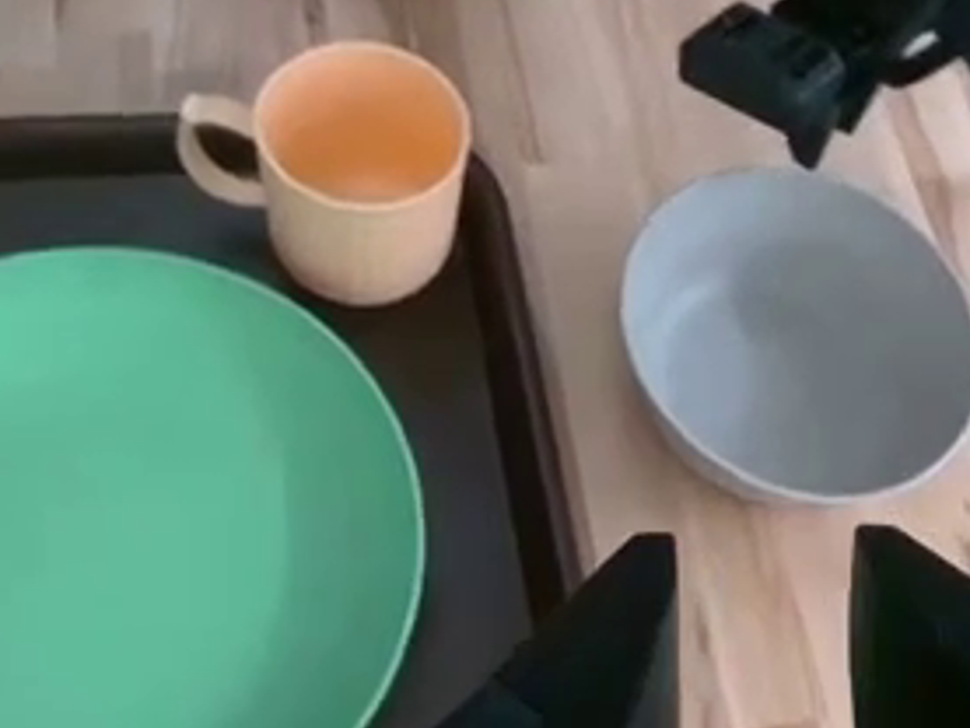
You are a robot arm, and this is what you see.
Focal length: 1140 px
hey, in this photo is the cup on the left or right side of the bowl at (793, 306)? left
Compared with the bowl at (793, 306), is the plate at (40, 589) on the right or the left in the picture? left
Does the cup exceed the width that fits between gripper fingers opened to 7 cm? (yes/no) yes
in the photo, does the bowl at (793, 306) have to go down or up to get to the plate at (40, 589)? down
